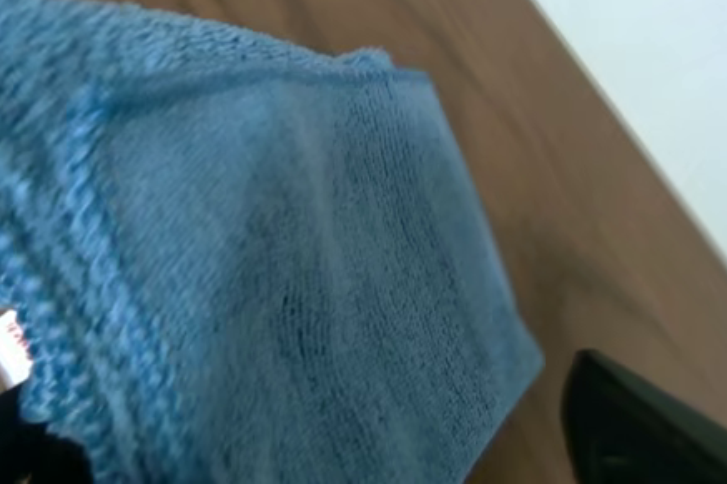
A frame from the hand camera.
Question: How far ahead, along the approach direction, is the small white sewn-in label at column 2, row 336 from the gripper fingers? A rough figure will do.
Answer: ~0.03 m

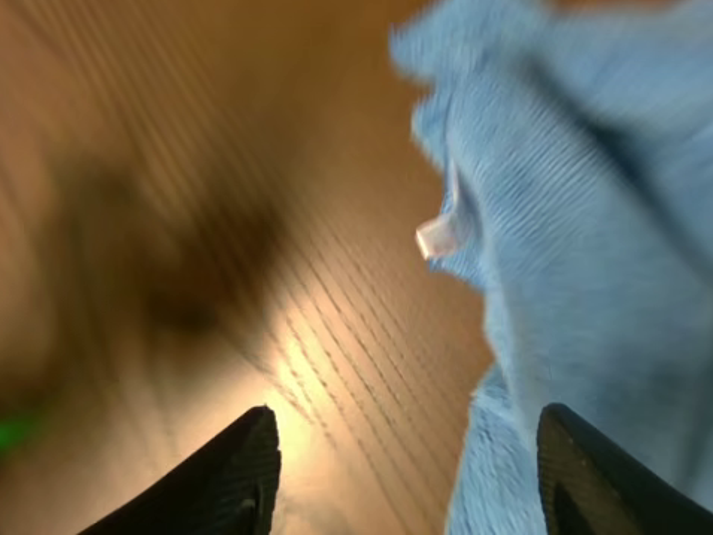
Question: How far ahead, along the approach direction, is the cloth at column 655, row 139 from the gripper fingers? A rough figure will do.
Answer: ~0.11 m

